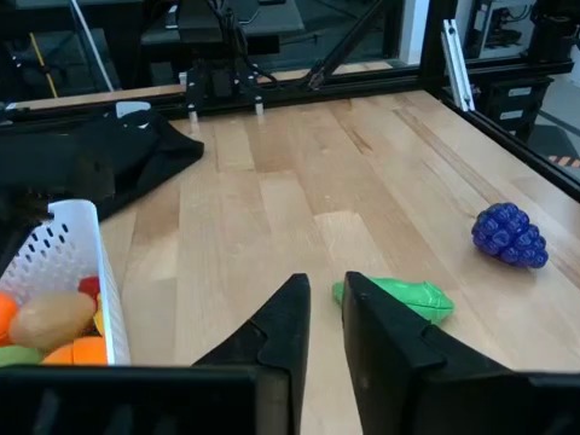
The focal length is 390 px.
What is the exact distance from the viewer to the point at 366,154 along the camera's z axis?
524 mm

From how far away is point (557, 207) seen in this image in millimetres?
413

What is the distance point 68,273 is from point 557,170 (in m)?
0.537

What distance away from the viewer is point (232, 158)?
1.727ft

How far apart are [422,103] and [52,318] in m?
0.606

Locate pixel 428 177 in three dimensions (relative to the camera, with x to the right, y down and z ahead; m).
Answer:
(0.166, -0.049, 0.470)

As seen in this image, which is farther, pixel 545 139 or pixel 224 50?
pixel 545 139

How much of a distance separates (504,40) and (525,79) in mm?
3225

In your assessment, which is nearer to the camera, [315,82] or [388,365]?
[388,365]

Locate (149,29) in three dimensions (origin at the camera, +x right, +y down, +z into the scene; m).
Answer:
(-0.316, -0.421, 0.875)

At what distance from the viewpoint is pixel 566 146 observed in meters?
2.271

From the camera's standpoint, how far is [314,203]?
0.436 meters

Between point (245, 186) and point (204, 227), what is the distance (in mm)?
85

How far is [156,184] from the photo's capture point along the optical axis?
0.470m

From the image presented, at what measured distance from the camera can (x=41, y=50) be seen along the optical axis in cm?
216.6

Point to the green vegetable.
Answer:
[407, 296]

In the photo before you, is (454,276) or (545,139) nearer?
(454,276)

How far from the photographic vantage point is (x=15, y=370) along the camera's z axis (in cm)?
3.5
